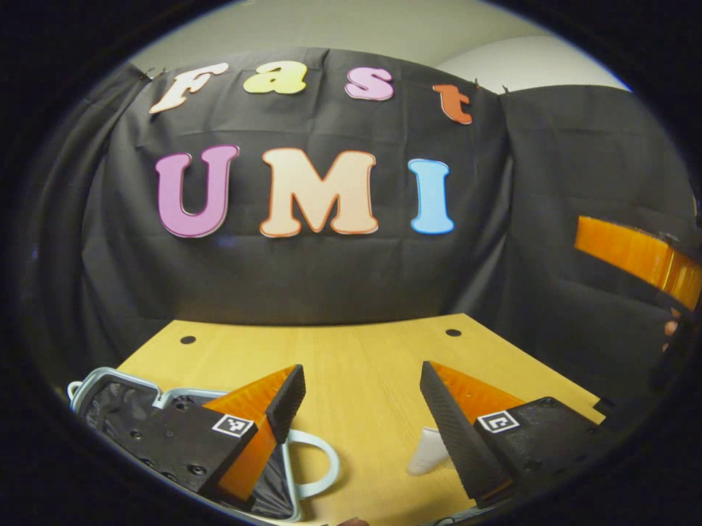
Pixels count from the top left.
Operator: I want to know how far pixel (354, 403) is from the camera. No need to be exact.
Robot: 0.37 m
Operator: For this image, determine the depth of pixel (247, 320). No need to be exact.
Robot: 0.70 m
Operator: Determine whether pixel (219, 252) is located at a distance greater than 0.3 m from the camera.
Robot: yep
Operator: How far away does pixel (381, 280) sit from the point where this was shot? No need to be exact.
Robot: 0.74 m
Operator: Report the depth value at pixel (456, 348). No need to be exact.
Robot: 0.56 m
Operator: the depth at pixel (311, 234)? No need to be exact.
Robot: 0.66 m
Operator: Depth estimate for pixel (234, 107), please. No need to be exact.
Robot: 0.52 m
